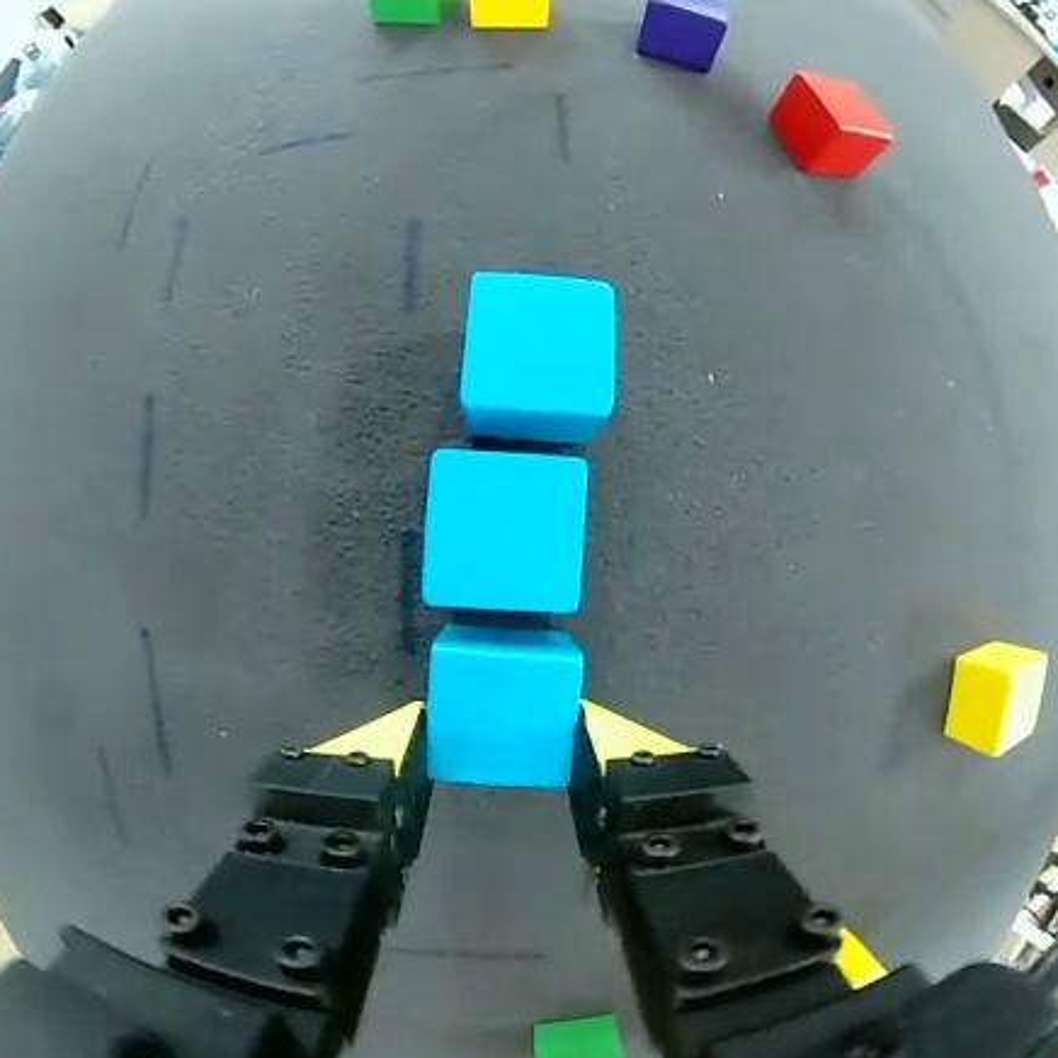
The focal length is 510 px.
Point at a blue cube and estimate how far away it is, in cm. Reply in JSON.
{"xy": [537, 382], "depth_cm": 9.6}
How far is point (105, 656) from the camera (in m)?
0.12
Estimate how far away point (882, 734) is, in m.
0.12
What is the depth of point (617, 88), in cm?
13.2
